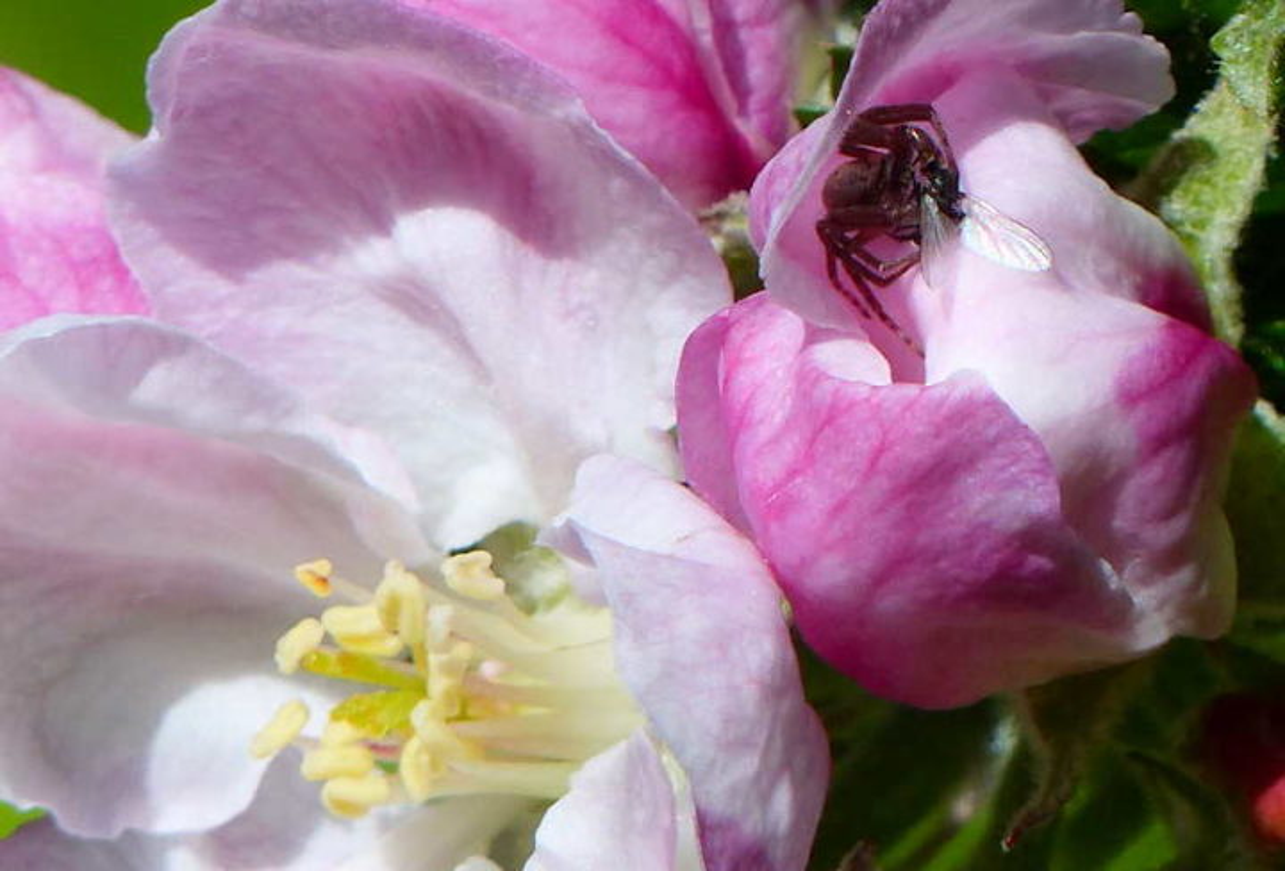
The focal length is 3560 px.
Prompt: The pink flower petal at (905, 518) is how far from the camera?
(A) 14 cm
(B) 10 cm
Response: B

